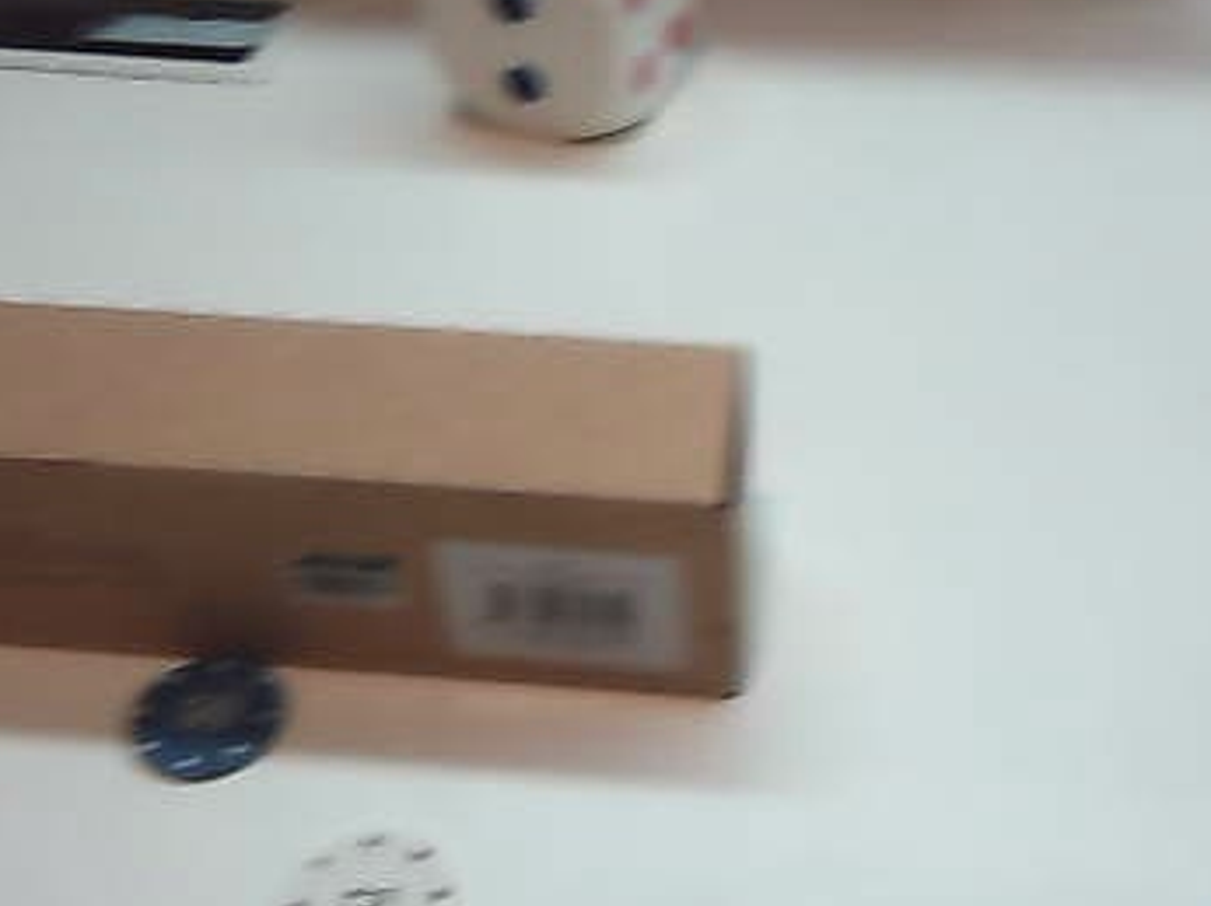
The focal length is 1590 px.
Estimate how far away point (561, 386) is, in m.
0.40
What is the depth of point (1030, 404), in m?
0.50
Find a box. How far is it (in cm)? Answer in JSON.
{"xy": [323, 494], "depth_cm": 37.9}
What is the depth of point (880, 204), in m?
0.59
